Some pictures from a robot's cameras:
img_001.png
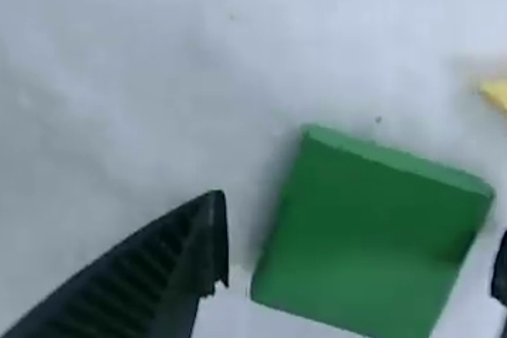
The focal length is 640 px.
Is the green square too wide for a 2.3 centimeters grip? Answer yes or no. Yes.
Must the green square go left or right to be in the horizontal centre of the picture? left
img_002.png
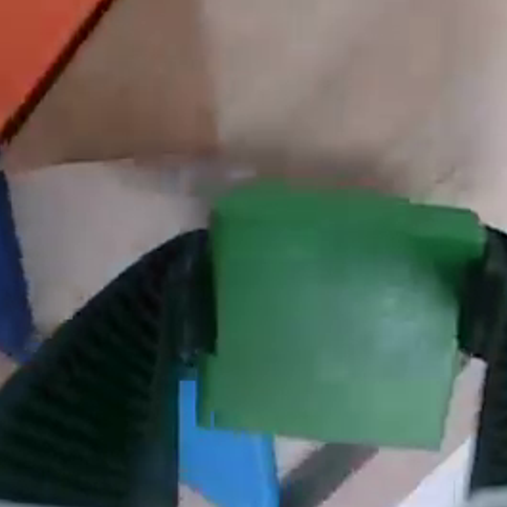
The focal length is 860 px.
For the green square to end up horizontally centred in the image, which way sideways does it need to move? left
